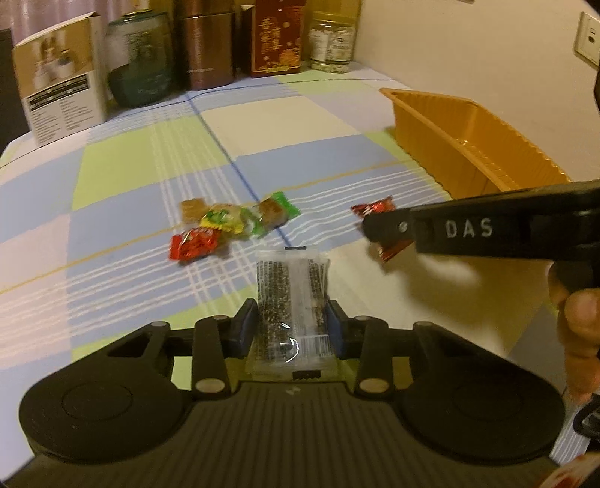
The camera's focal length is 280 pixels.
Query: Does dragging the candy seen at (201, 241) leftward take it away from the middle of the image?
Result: yes
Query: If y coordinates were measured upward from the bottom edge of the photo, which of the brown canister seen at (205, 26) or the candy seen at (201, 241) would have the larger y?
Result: the brown canister
